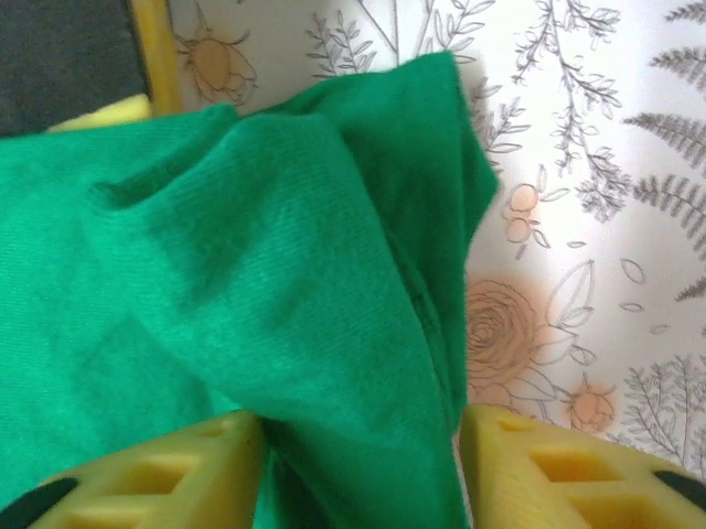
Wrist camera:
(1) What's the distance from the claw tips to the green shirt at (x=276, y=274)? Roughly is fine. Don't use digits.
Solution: forty-four millimetres
